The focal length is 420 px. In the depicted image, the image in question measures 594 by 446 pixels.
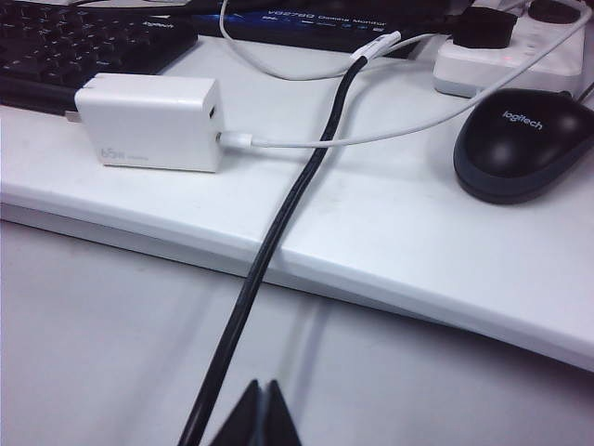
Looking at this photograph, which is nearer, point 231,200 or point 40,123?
point 231,200

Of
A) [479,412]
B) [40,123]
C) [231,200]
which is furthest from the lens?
[40,123]

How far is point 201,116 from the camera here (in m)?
0.21

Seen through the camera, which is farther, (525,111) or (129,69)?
(129,69)

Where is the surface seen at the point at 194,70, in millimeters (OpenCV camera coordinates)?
(-90, -126, 354)

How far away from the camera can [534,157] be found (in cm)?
21.2

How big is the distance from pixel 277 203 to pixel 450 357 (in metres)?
0.12

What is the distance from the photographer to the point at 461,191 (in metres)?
0.24

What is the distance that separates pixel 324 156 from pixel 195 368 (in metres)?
0.14

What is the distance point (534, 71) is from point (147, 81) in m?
0.25

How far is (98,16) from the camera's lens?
0.36 meters

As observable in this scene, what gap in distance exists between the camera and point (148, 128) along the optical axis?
0.22 m

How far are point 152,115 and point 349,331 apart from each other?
0.15 m

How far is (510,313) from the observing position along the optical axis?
0.18 m

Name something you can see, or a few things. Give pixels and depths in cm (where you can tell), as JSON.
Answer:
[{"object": "keyboard", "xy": [83, 36], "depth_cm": 33.4}, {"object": "bench", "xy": [390, 232], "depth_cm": 21.3}, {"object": "mouse", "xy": [524, 145], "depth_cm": 21.5}, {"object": "Type-C charging cable", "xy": [306, 143]}]

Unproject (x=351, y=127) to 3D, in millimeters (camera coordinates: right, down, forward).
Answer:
(33, -64, 288)

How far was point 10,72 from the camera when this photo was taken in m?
0.30

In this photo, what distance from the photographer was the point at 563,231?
0.21 metres
